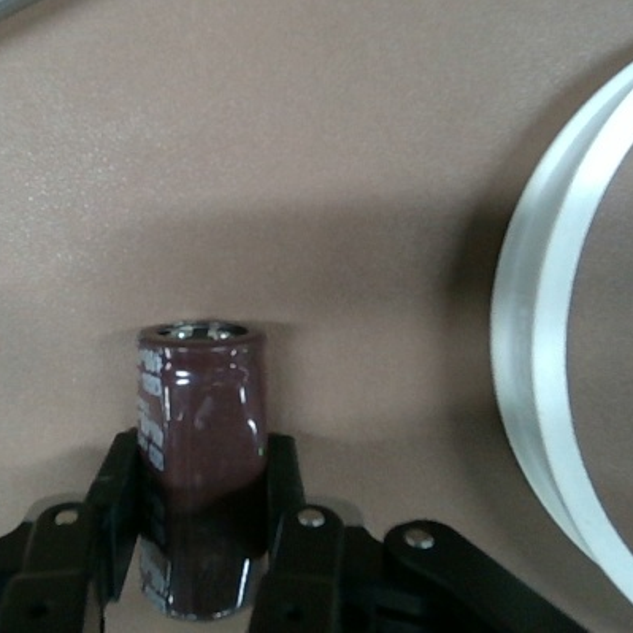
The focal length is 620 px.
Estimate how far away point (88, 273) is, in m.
0.16
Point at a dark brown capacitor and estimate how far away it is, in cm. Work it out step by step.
Position in the image: (202, 427)
Edge pixels: (146, 469), (264, 469)
Span in the image = 264 - 146 = 118 px
Physical span: about 2.7 cm
Depth = focal length * physical span / span in the image = 620 * 2.7 / 118 = 14.2 cm
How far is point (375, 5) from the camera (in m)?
0.15
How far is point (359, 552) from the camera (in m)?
0.11
